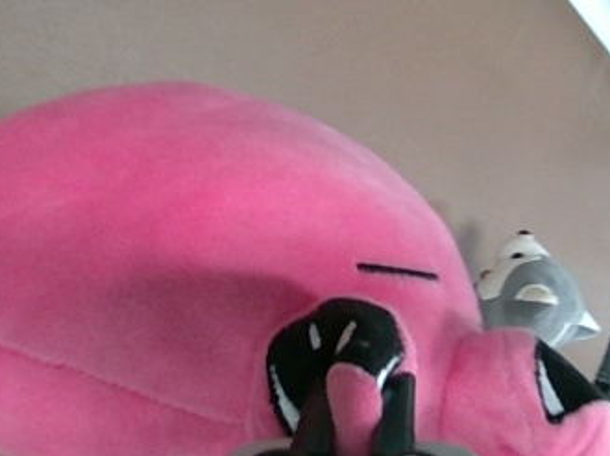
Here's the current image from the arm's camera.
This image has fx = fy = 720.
far object the surface at (200, 109) vs the surface at (588, 425) ... The surface at (200, 109)
lens-to-surface at (211, 143) distance ... 20.4 cm
est. distance the surface at (170, 207) to the surface at (490, 442) ... 10.0 cm
the surface at (170, 207) camera distance ... 19.5 cm
the surface at (256, 383) depth (from camera) ... 17.5 cm
depth at the surface at (490, 442) ... 17.1 cm
distance camera to the surface at (437, 377) ... 18.3 cm
the surface at (200, 109) ↔ the surface at (588, 425) distance ... 13.6 cm
